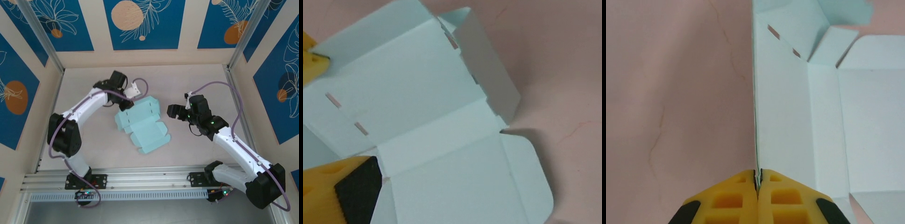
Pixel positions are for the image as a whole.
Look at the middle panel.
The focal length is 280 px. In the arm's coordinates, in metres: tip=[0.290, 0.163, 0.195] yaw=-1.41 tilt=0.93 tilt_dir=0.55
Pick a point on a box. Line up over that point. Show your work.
Box: at (410, 92)
Where the gripper would land: (591, 177)
Error right in the picture ≈ -0.163 m
Error up in the picture ≈ 0.082 m
Picture right, in the arm's axes = (cos(yaw), sin(yaw)) = (cos(-1.41), sin(-1.41)) = (0.160, -0.987)
Picture up, in the arm's axes = (-sin(yaw), cos(yaw)) = (0.987, 0.160)
Move = error right × picture right + error up × picture up = -0.163 × (0.160, -0.987) + 0.082 × (0.987, 0.160) = (0.055, 0.174) m
Target = tip + move = (0.290, 0.163) + (0.055, 0.174) = (0.345, 0.337) m
Distance to move = √(0.055² + 0.174²) = 0.182 m
Lined up to begin with (within 0.02 m)? 0.182 ≥ 0.02, so no
